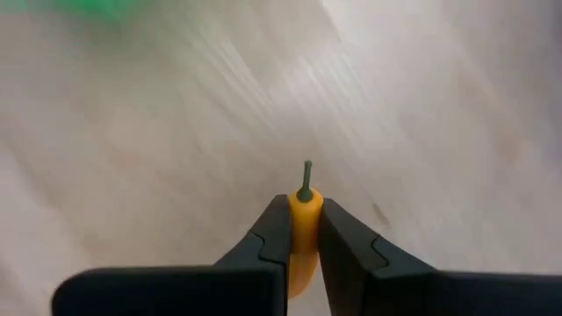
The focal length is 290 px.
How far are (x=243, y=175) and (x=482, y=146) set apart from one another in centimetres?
12.5

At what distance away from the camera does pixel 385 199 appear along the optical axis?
15.1 cm

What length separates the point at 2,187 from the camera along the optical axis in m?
0.17

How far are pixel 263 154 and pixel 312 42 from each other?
64 mm

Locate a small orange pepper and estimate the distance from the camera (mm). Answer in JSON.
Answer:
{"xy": [304, 230], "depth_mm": 95}

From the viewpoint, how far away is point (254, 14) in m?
0.15

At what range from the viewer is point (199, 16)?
0.15 meters

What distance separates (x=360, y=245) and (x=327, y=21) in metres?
0.12

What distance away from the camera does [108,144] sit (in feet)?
0.53

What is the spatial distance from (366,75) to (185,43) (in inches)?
3.88

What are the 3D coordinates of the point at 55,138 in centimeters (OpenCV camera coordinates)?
(-13.2, -1.3, 16.4)

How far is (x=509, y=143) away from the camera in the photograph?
5.66 inches

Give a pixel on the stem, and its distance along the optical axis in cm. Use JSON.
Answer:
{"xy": [306, 179], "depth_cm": 10.5}

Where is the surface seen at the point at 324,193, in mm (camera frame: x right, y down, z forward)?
(22, 18, 153)

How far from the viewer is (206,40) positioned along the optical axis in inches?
6.03

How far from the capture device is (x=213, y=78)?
154mm

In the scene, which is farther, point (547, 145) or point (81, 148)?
point (81, 148)
